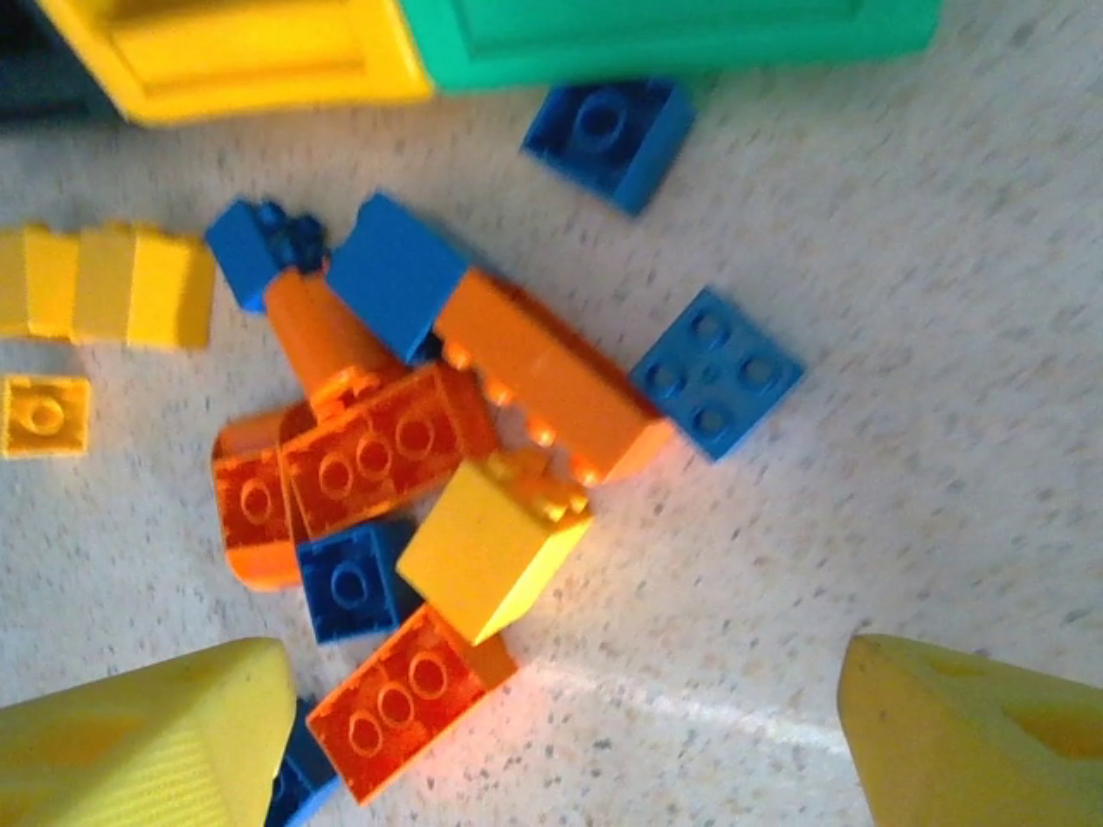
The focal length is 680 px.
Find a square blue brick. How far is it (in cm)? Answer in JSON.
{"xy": [714, 371], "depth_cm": 16.2}
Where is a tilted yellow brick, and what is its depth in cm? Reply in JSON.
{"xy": [495, 543], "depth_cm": 17.4}
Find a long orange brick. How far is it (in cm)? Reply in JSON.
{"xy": [371, 455], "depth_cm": 20.4}
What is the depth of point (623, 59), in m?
0.158
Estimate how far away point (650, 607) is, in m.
0.191
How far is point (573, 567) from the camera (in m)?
0.200
